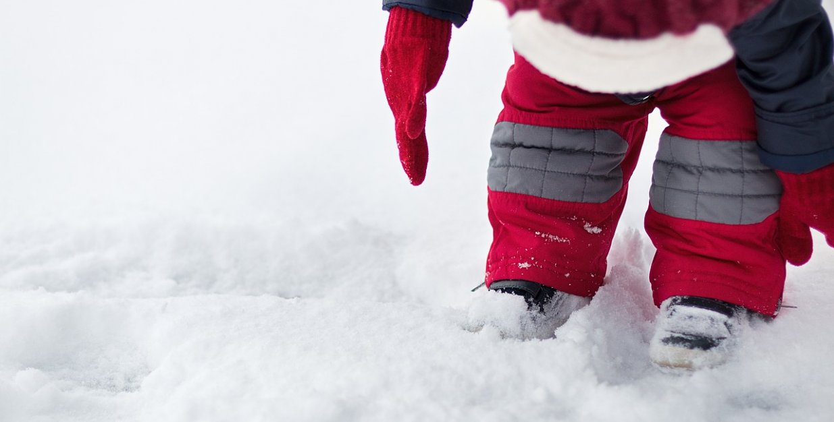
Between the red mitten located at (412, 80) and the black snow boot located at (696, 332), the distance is 34.4 cm.
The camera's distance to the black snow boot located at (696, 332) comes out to 89.2 cm.
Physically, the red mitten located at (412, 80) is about 15.7 cm in length.
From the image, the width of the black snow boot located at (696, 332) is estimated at 6.8 cm.
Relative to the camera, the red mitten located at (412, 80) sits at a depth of 90.0 cm.
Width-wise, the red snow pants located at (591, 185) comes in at 28.8 cm.
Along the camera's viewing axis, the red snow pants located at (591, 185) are 100.4 cm out.
